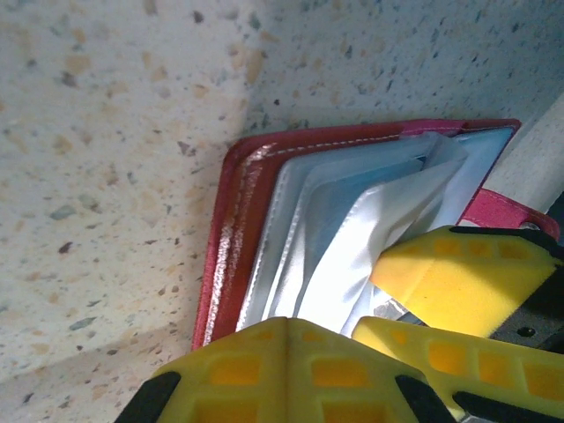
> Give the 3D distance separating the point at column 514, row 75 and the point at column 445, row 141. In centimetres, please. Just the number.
5.1
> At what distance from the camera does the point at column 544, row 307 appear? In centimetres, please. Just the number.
12.8
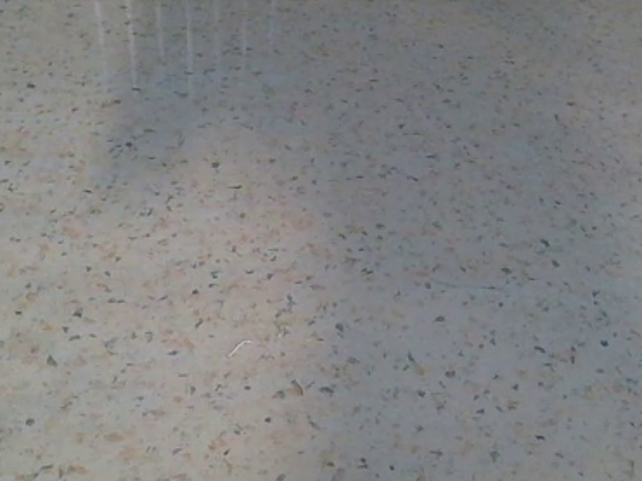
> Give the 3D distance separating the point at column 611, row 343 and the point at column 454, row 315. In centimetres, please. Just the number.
5.8
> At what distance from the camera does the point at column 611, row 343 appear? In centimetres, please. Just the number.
23.2
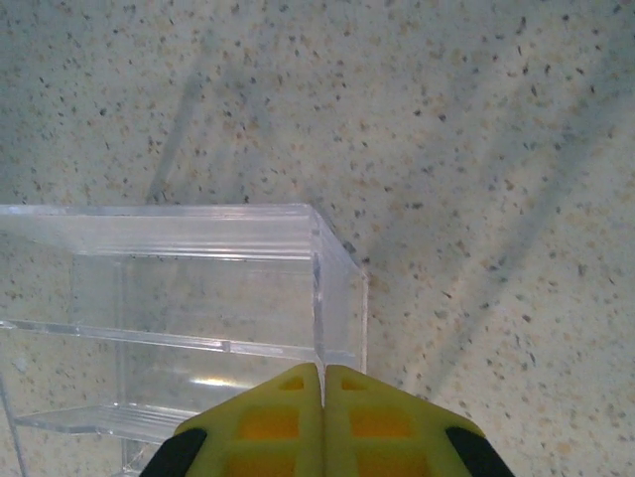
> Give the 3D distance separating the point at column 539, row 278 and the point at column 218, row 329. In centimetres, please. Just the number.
11.9
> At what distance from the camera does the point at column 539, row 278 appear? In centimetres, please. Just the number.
12.8
